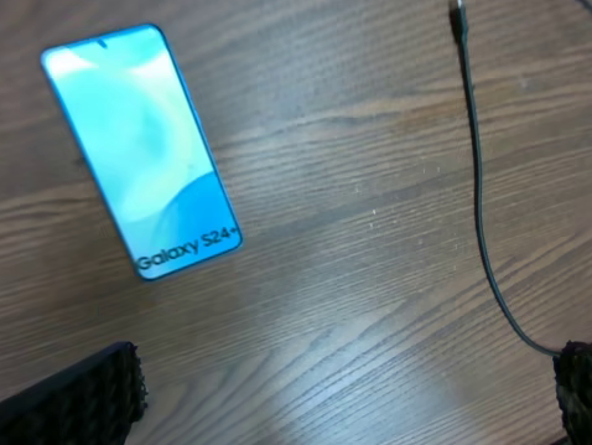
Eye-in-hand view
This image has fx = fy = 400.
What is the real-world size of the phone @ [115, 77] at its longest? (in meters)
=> It measures roughly 0.156m.
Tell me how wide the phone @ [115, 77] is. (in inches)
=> 2.9in or so.
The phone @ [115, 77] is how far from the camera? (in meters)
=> Roughly 0.252m from the viewpoint.
